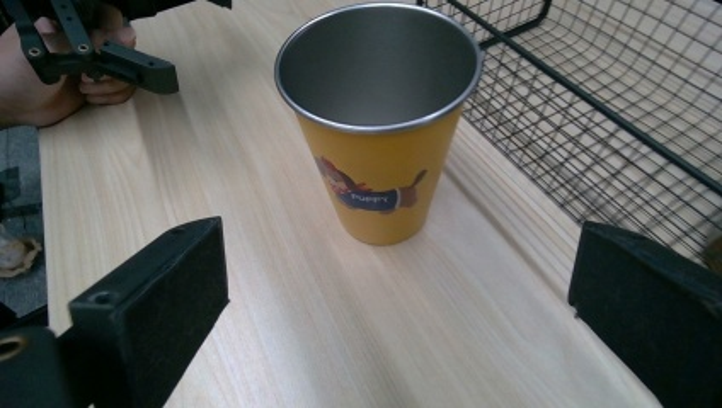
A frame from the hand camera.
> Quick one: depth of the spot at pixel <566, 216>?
23.2 centimeters
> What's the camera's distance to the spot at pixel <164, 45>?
36.8 centimeters
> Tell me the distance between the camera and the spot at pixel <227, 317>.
21.1 centimeters
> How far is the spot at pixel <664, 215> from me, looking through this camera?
22.7 centimeters
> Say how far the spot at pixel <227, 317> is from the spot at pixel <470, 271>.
14.3 centimeters
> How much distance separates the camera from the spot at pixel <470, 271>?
21.7 centimeters
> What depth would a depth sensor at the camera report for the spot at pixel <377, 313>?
20.7 centimeters
